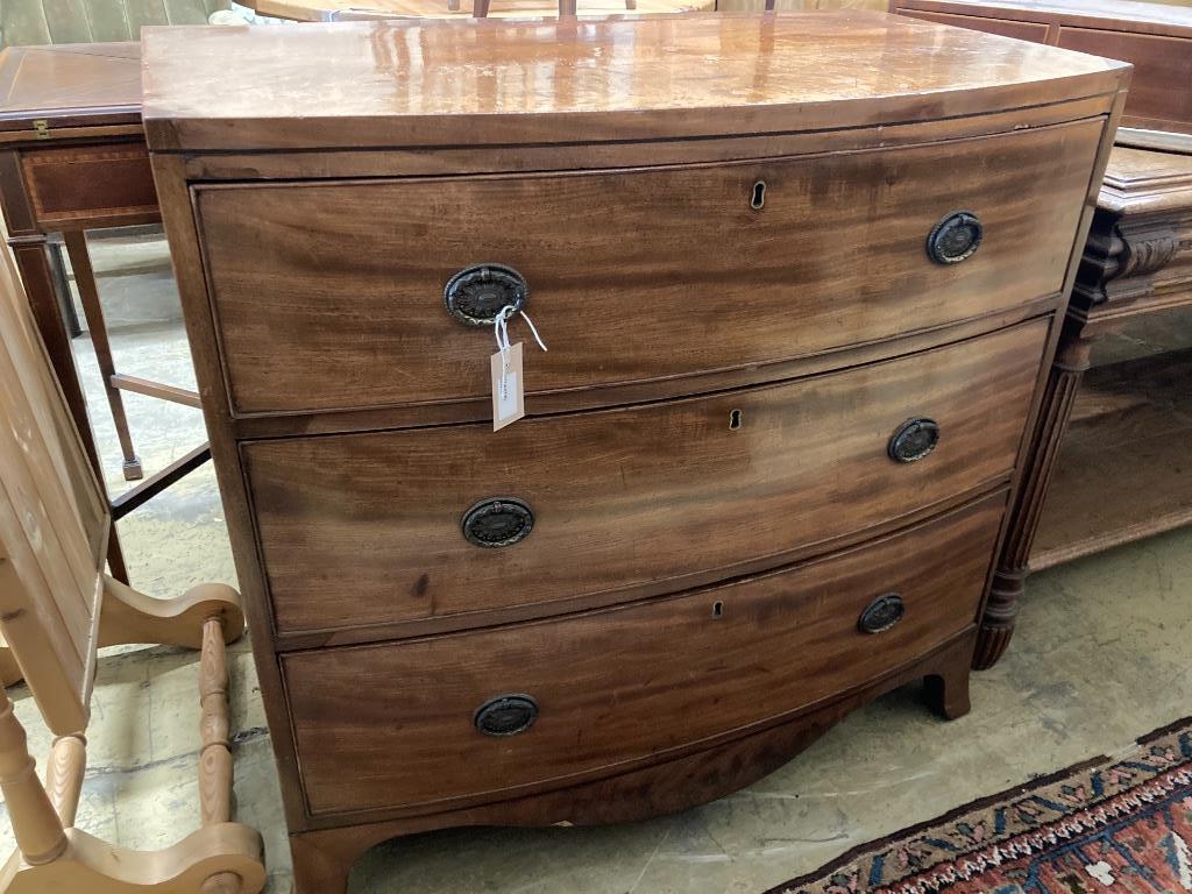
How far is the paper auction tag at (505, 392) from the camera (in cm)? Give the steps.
Opposite edges: (506, 346), (509, 425)
Physical size ≈ 7.9 cm
Size in the image = sqrt((509 - 506)^2 + (425 - 346)^2) = 79 px
Focal length ≈ 940 px
Distance from the camera = focal length * physical size / size in the image = 940 * 7.9 / 79 = 94.0 cm
